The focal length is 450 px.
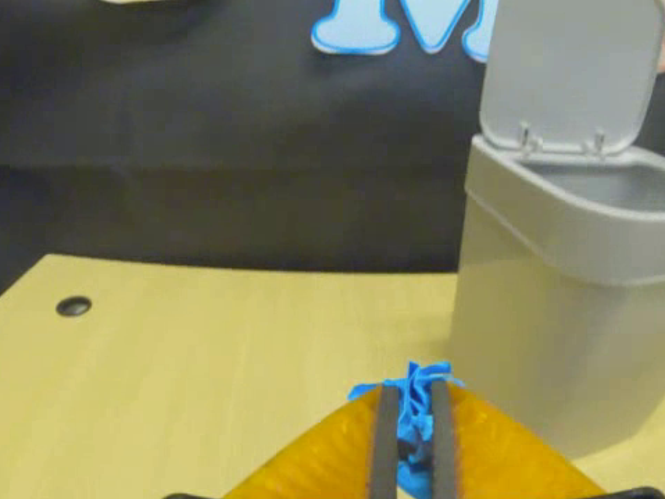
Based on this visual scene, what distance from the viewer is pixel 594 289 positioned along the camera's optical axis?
0.237 metres

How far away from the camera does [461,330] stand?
426 millimetres

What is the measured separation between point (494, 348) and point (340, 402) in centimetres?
18.2

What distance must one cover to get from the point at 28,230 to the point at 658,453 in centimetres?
100.1

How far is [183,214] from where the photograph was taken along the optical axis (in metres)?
0.686

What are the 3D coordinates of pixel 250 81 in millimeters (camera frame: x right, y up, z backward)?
(-126, 269, -592)

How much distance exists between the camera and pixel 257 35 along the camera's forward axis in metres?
0.561

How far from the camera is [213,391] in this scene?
454 millimetres

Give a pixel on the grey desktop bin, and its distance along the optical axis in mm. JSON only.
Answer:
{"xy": [597, 307], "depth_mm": 240}

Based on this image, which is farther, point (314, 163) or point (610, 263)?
point (314, 163)

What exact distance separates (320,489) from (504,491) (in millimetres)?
40

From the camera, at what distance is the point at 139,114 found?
1.980ft

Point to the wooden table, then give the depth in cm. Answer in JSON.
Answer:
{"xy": [146, 370], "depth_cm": 47.6}

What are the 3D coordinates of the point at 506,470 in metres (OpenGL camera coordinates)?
(0.038, -0.062, -0.089)

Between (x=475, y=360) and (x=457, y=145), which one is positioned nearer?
(x=475, y=360)

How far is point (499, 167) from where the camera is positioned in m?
0.320

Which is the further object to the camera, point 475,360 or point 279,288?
point 279,288

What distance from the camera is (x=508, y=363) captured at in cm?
32.7

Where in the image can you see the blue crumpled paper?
[417, 375]

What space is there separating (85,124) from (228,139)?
0.245 metres
